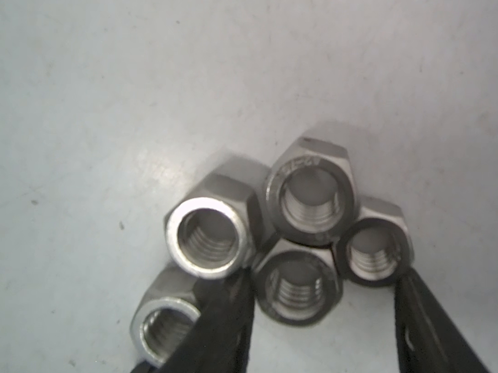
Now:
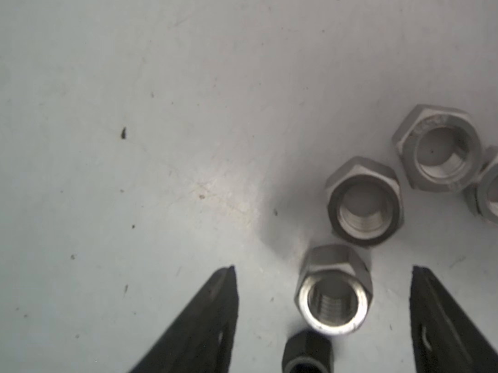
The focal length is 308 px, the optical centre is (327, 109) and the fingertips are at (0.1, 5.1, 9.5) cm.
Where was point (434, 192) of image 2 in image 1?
[294, 234]
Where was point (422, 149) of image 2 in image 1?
[291, 183]
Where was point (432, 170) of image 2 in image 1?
[300, 211]
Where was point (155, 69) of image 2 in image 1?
out of view
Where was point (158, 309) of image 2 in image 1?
out of view
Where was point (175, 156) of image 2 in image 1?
[2, 152]
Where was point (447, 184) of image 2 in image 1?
[314, 233]
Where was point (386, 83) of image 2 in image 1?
[250, 93]
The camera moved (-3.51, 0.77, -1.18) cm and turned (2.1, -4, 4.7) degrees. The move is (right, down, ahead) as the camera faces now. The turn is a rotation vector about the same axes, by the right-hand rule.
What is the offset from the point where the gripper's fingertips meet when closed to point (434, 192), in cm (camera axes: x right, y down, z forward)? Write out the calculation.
In image 1: (294, 234)
Lens distortion: small
Corrected for the turn = (294, 234) rotated by (-2.1, 4, -4.7) degrees = (326, 248)
Shift in x = 326 - 434 = -108 px
Pixels from centre = 326 - 327 = -1 px
Depth = (focal length * move right - pixels from centre * move ahead) / shift = (308 * (-3.51) - (-1) * (-1.18)) / (-108) = (-1081.08 - 1.18) / (-108) = -1082.26 / (-108) = 10.0 cm
Right of the camera ~ 3.5 cm
Down from the camera ~ 2.5 cm
Offset = (right, down, depth) - fingertips = (3.5, 2.5, 10.0) - (0.1, 5.1, 9.5) = (3.4, -2.6, 0.5) cm
Would closing now pinch that exact spot? no
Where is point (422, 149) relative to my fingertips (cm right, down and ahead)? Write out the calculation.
In image 1: (291, 183)
Lens distortion: small
Corrected for the turn = (291, 183) rotated by (-2.1, 4, -4.7) degrees = (319, 196)
Shift in x = 319 - 422 = -103 px
Pixels from centre = 319 - 327 = -8 px
Depth = (focal length * move right - pixels from centre * move ahead) / shift = (308 * (-3.51) - (-8) * (-1.18)) / (-103) = (-1081.08 - 9.44) / (-103) = -1090.52 / (-103) = 10.6 cm
Right of the camera = (x - centre x) * depth / focal length = (422 - 327) * 10.6 / 308 = 3.3 cm
Down from the camera = (y - centre y) * depth / focal length = (149 - 109) * 10.6 / 308 = 1.4 cm
Offset = (right, down, depth) - fingertips = (3.3, 1.4, 10.6) - (0.1, 5.1, 9.5) = (3.2, -3.7, 1.1) cm
Would closing now pinch that exact spot? no
